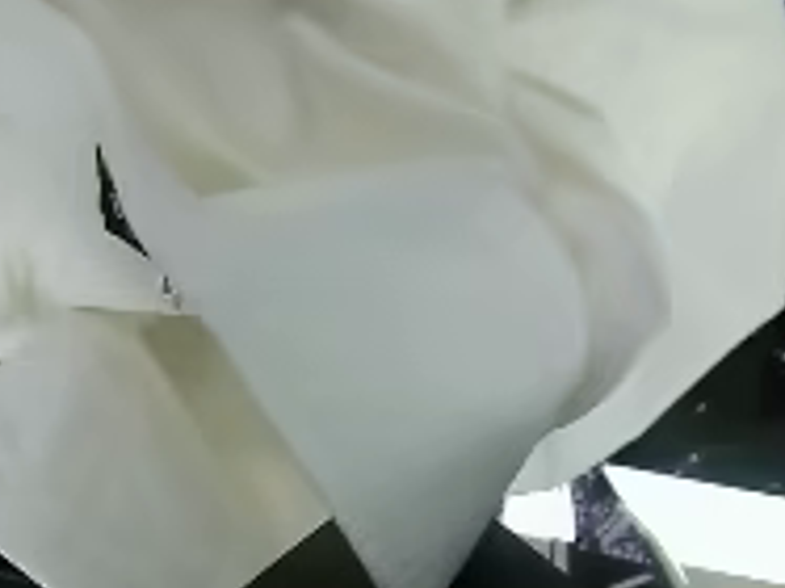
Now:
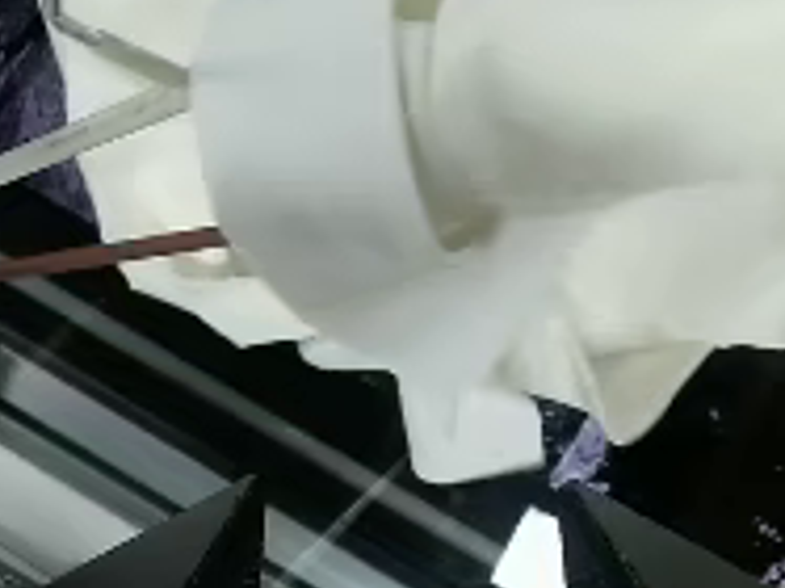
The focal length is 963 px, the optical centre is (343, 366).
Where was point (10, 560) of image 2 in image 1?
out of view
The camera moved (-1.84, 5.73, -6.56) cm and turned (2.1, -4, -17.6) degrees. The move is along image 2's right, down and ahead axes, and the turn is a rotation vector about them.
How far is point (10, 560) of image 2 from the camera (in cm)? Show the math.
Same point in image 1: out of view, so can't triangulate
Depth: about 52.1 cm
